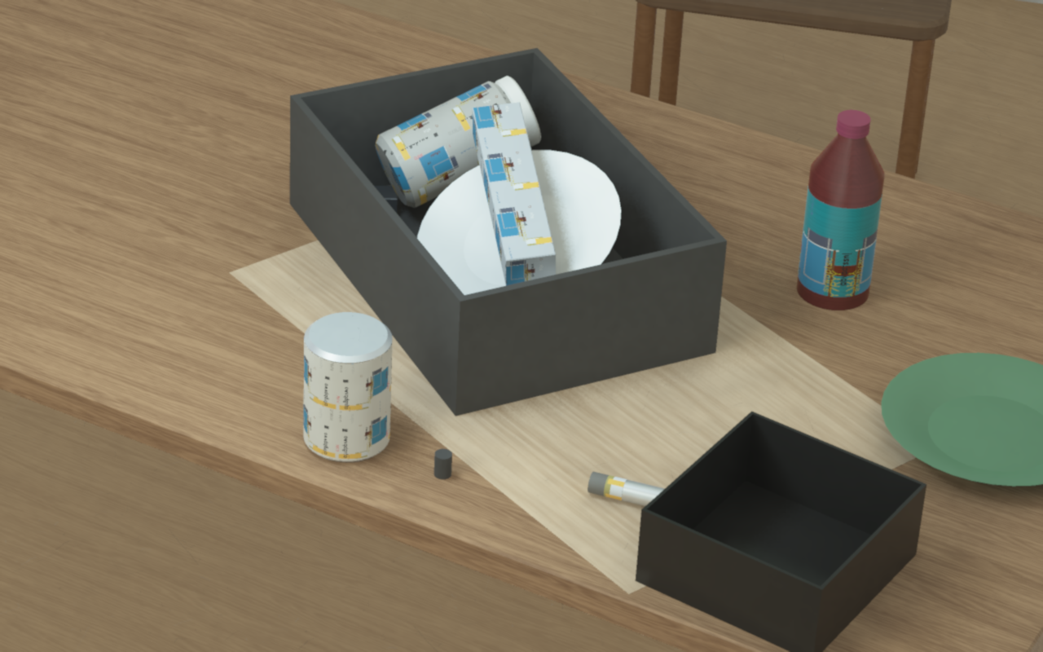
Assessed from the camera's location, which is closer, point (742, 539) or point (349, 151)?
point (742, 539)

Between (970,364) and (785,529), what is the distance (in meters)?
0.297

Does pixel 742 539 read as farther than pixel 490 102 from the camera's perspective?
No

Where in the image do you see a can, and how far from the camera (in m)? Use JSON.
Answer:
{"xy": [347, 386], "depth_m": 2.506}

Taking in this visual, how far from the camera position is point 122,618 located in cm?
364.7

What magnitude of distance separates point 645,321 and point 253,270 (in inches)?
15.25

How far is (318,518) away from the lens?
3.830 meters

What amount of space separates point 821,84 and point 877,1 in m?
0.751

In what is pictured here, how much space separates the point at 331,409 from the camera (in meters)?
2.521

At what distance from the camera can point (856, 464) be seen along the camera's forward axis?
97.40 inches

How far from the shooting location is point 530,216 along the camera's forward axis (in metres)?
2.678

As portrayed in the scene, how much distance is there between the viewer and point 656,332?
267.2cm

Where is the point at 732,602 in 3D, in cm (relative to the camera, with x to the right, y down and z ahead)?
(16.7, 22.0, 238.6)

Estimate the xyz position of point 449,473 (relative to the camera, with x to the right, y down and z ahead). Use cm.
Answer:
(-6.1, 12.5, 254.0)

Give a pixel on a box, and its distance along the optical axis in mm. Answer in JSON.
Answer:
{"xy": [513, 193], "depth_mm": 2696}

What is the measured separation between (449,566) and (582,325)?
1182mm

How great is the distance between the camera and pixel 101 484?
386.8cm

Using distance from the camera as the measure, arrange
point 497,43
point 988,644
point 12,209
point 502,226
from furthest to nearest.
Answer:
point 497,43
point 12,209
point 502,226
point 988,644

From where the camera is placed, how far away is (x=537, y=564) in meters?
2.451
